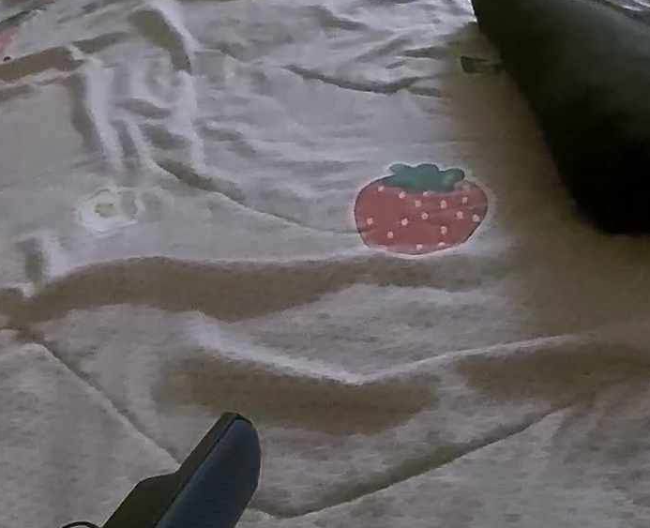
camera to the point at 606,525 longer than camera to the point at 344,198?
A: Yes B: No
B
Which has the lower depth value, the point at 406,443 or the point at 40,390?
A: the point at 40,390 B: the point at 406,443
B
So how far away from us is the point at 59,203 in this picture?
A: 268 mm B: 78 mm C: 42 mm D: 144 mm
A
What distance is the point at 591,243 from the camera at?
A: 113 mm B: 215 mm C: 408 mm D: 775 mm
B
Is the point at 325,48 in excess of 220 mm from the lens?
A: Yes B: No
A
